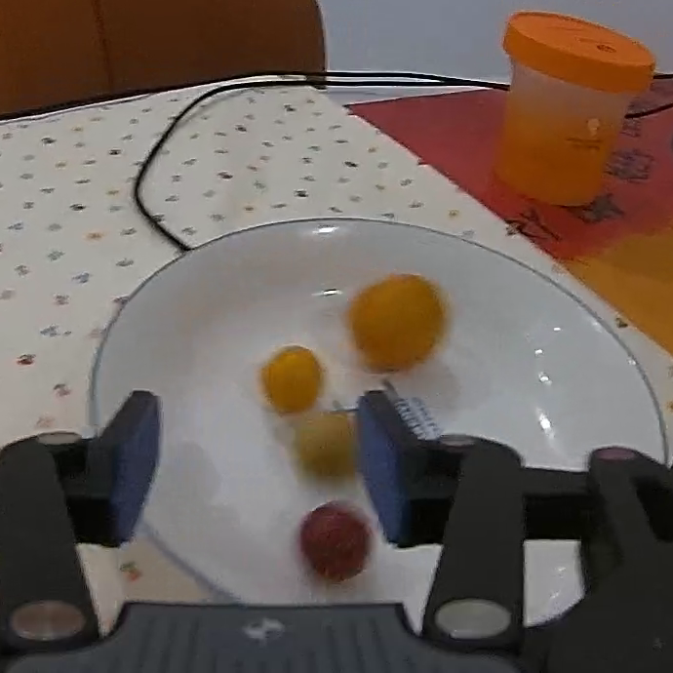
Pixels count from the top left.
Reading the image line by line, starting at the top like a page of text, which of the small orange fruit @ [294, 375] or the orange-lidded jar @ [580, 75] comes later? The small orange fruit
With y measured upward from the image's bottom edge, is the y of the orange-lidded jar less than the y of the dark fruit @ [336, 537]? No
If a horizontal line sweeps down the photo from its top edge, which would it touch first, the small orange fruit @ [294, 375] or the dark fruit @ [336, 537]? The small orange fruit
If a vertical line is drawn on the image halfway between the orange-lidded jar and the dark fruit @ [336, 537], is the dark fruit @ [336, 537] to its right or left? Left
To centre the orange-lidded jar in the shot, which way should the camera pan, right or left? Right
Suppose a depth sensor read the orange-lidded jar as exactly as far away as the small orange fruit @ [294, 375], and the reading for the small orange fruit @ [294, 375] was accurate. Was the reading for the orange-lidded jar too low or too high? Too low
